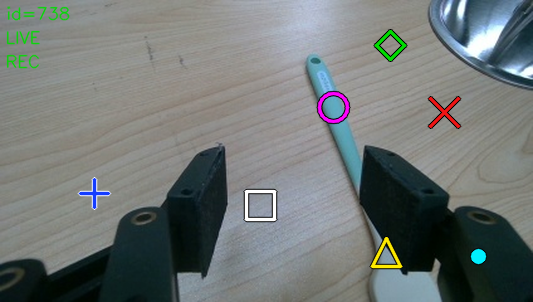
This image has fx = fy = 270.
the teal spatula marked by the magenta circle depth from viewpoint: 18.4 cm
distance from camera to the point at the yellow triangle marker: 14.1 cm
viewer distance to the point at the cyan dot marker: 5.3 cm
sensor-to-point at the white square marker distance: 15.5 cm
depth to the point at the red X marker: 19.5 cm
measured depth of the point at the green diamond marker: 22.9 cm
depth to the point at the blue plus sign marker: 15.5 cm
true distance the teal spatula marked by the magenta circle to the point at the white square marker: 8.3 cm
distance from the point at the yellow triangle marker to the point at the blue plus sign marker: 16.4 cm
